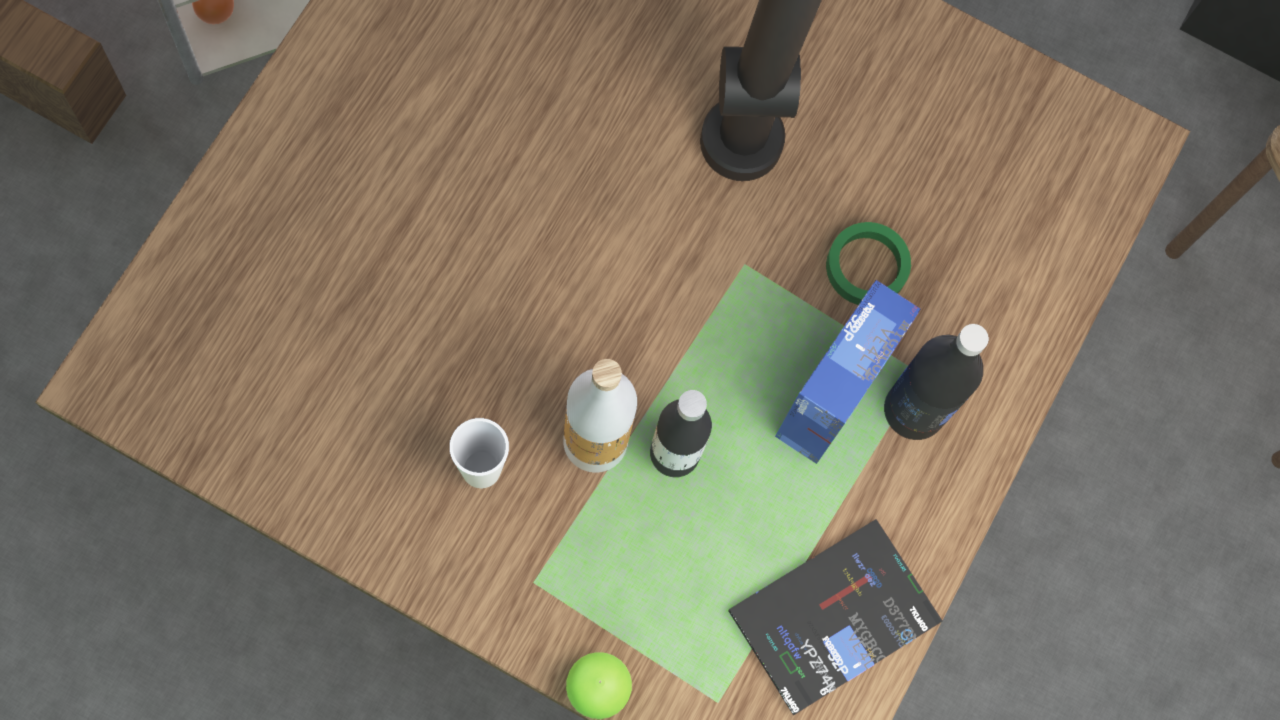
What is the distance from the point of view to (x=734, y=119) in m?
2.185

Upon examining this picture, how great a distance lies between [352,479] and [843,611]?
590 mm

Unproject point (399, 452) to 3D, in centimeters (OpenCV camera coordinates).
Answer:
(-28.2, 10.8, 217.4)

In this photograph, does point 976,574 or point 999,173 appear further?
point 976,574

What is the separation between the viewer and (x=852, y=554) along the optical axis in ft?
7.082

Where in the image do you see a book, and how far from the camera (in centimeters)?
[834,616], 213.7 centimeters

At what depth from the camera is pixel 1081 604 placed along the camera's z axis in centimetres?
288.4

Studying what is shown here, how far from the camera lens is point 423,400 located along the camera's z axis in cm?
219.3

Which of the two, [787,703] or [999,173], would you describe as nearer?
[787,703]

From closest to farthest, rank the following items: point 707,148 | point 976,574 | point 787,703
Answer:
point 787,703 < point 707,148 < point 976,574

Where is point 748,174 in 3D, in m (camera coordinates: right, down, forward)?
(0.133, -0.227, 2.270)

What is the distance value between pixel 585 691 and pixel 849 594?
332 millimetres

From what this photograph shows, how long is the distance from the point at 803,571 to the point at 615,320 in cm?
37.6

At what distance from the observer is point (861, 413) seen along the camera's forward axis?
2.222 metres

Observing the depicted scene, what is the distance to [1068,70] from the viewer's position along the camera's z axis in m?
2.365

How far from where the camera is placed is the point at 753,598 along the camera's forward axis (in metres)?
2.137

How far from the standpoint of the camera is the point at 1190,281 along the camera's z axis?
304.4 cm

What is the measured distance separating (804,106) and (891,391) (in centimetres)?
39.3
